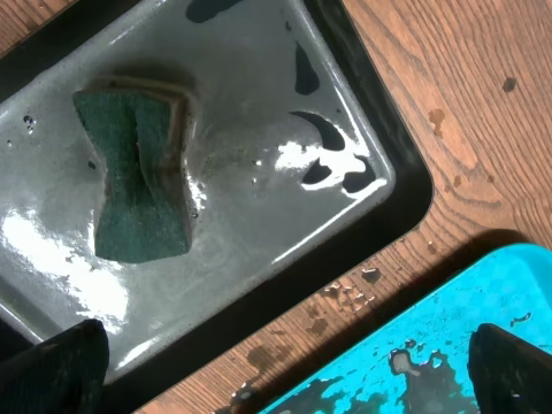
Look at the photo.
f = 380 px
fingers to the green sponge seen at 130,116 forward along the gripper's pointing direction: 4.3 in.
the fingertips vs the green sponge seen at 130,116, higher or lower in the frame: Lower.
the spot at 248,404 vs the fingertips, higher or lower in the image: Lower.
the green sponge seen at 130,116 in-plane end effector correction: 3.0 in to the left, 1.3 in up.
